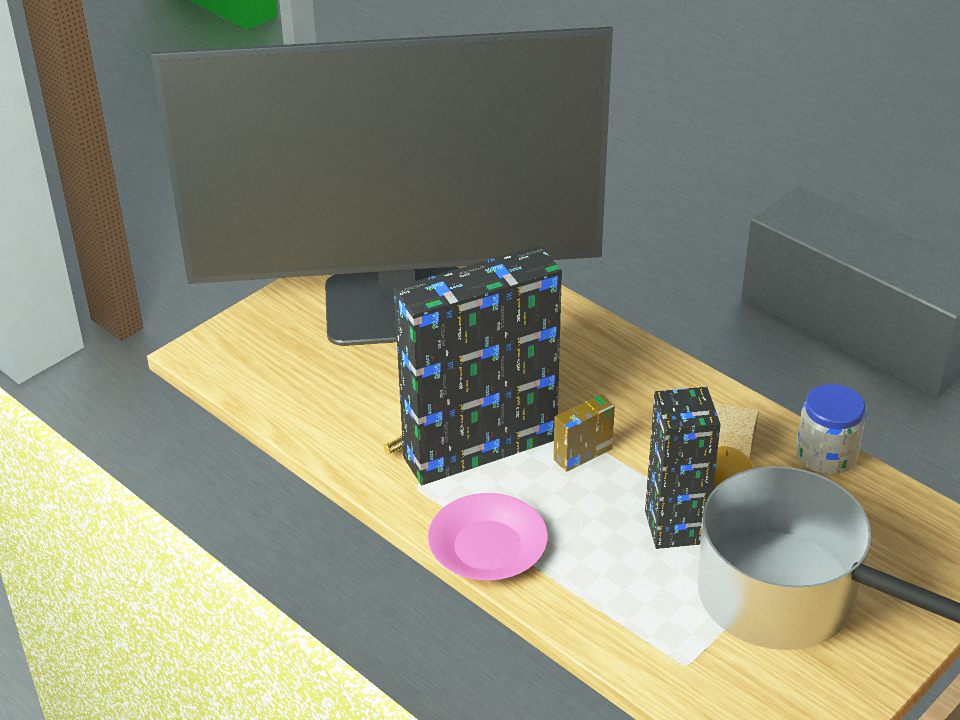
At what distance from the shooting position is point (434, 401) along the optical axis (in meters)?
2.034

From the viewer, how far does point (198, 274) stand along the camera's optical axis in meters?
2.334

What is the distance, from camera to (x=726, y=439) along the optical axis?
2135mm

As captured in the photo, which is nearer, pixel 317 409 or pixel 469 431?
pixel 469 431

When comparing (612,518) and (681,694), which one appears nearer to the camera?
(681,694)

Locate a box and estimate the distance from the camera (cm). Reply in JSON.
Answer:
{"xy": [478, 362], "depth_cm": 202.7}

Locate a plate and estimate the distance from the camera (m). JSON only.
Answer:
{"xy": [487, 536], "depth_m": 2.042}

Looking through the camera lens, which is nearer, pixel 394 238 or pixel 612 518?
pixel 612 518

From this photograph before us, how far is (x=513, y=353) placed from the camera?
2.045 metres

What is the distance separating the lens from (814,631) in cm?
188.5

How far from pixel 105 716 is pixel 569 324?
891 millimetres

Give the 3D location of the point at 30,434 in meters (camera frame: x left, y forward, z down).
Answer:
(0.551, 1.945, 0.091)

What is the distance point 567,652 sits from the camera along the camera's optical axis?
190.3 centimetres

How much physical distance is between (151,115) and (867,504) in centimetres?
295.9

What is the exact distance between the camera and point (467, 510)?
206.6 centimetres

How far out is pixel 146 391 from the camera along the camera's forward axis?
360.4 cm

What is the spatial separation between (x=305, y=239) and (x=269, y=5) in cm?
277.5

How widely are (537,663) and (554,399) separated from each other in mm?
1011

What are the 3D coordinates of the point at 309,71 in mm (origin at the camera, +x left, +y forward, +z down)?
(230, 2135, -388)
